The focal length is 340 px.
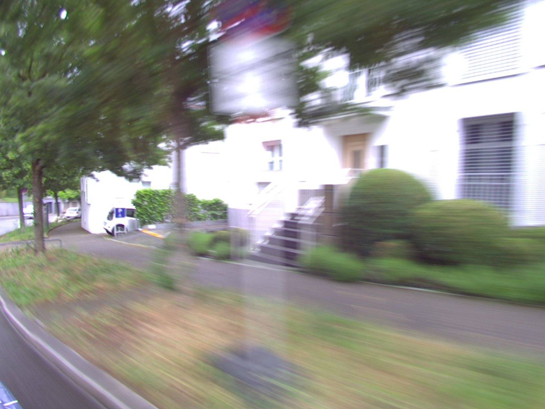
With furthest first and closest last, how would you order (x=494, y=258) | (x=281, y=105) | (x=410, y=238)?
(x=410, y=238) > (x=494, y=258) > (x=281, y=105)

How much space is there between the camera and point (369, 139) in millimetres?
9582

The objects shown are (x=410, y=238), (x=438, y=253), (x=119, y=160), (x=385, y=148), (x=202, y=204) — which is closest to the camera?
(x=438, y=253)

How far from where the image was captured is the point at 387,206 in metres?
6.24

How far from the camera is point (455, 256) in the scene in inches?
214

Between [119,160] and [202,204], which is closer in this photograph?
[119,160]

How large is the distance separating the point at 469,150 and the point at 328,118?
518 cm

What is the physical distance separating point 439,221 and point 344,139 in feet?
16.6

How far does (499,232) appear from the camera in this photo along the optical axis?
207 inches

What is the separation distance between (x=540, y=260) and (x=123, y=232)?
15.0 meters

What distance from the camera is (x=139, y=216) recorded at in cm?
1481

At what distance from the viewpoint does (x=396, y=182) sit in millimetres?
6392

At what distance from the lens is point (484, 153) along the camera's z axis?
7.78 meters

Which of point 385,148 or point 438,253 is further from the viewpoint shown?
point 385,148

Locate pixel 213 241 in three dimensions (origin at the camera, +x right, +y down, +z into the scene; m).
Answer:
(-1.60, 0.98, 9.14)

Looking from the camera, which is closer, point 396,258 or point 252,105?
point 252,105

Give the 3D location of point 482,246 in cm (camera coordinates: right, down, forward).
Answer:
(308, 60, 521)

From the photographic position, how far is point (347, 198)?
23.1 feet

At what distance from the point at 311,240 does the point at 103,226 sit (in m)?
11.5

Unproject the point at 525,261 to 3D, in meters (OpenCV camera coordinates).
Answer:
(3.53, 0.78, 4.98)

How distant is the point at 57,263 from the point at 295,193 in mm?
6182

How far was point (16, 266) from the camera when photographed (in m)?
7.60

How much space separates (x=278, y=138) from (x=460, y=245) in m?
7.43
